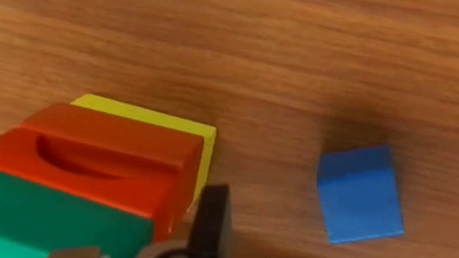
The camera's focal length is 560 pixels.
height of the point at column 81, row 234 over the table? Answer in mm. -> 106 mm.
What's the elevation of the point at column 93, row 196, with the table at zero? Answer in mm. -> 89 mm.
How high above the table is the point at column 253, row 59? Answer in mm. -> 0 mm.
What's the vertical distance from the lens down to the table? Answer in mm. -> 233 mm.
